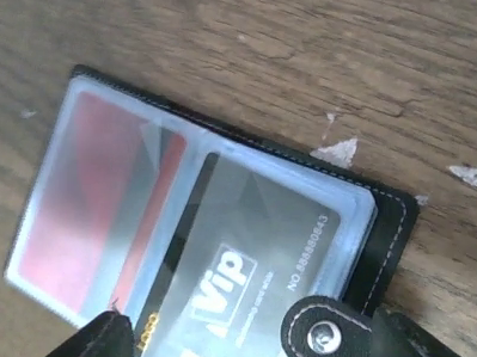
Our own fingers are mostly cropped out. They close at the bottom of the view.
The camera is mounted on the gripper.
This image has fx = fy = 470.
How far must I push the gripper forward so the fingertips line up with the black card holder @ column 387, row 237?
5.6 cm
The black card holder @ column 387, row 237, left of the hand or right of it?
Right
